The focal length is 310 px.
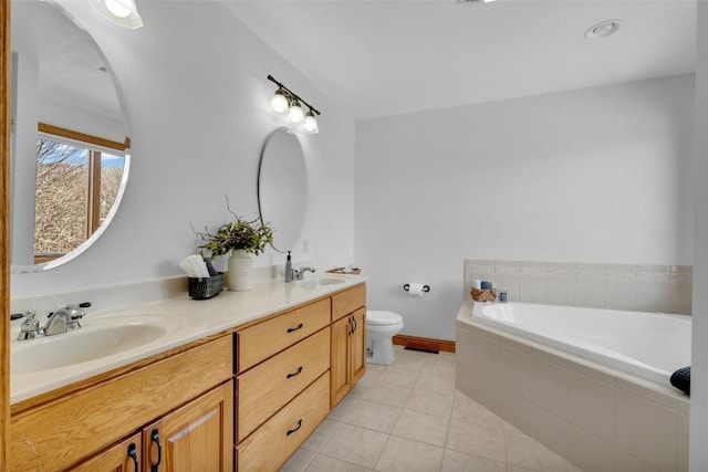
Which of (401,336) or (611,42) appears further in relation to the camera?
(401,336)

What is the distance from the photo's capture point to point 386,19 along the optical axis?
6.06ft

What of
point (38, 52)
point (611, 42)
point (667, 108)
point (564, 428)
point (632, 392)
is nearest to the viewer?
point (38, 52)

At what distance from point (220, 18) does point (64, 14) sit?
0.81m

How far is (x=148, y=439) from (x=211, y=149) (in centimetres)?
133

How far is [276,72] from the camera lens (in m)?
2.15

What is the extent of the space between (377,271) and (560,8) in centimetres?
251

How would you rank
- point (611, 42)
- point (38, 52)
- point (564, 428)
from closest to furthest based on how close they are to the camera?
point (38, 52)
point (564, 428)
point (611, 42)

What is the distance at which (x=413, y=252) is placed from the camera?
3256 mm

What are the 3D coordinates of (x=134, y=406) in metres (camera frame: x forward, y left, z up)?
(0.79, 0.56, -0.44)

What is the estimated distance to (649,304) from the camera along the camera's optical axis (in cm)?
251

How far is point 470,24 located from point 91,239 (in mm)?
2246

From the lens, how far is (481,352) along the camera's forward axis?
85.2 inches

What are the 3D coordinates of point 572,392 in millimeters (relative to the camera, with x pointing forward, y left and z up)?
(1620, -1139, -819)

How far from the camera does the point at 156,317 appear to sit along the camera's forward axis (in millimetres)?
1122

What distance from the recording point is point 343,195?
324 centimetres

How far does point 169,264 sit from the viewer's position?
57.0 inches

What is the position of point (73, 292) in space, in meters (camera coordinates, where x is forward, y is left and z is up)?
(1.09, 0.98, -0.20)

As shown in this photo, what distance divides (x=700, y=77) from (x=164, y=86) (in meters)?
1.84

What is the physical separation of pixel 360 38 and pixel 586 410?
2.48 meters

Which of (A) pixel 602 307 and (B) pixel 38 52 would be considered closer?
(B) pixel 38 52

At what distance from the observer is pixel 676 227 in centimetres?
247

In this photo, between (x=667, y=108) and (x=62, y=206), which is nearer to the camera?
(x=62, y=206)
